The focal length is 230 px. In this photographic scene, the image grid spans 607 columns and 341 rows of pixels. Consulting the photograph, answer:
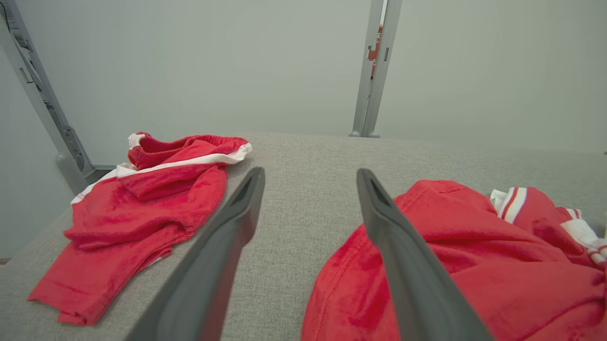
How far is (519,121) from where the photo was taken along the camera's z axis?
2.434ft

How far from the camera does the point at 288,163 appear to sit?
13.42 inches

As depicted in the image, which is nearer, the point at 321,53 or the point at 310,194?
the point at 310,194

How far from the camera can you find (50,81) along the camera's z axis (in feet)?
2.211

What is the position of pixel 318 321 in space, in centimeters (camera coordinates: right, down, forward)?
(1.0, 11.2, 16.1)

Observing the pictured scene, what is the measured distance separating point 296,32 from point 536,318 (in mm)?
681

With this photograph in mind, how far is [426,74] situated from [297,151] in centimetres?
52.8

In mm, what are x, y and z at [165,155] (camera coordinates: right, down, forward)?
(-175, -10, 291)

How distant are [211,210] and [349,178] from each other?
17.6 centimetres

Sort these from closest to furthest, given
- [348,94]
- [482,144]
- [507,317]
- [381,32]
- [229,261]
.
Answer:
[229,261]
[507,317]
[381,32]
[348,94]
[482,144]

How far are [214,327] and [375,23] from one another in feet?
2.357

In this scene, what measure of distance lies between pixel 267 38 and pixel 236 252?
66.9 centimetres

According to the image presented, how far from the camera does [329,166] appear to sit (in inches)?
13.21

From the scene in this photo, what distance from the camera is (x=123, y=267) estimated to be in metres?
0.185

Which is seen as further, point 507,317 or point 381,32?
point 381,32

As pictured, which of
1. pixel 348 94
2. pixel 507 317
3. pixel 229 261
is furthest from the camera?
pixel 348 94

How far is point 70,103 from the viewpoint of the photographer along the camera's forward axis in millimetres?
713

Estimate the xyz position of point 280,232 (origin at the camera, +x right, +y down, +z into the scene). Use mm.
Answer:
(-23, 70, 234)

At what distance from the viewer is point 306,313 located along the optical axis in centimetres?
17.2

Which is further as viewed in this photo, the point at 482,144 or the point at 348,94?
the point at 482,144

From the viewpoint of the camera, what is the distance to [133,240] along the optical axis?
0.682ft

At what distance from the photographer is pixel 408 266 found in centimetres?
6.3

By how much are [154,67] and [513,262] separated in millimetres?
847
